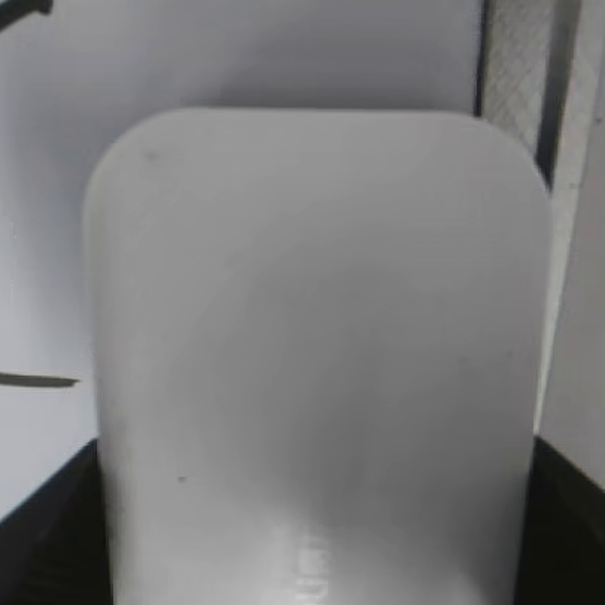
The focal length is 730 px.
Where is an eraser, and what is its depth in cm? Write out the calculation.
Location: (316, 343)
Edge pixels: (99, 412), (532, 412)
Size in pixels = 532 - 99 = 433 px
Physical size ~ 5.9 cm
Distance from the camera = focal length * physical size / size in pixels = 730 * 5.9 / 433 = 9.9 cm
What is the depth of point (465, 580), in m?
0.105
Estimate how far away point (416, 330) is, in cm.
9.5
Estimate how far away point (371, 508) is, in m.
0.101
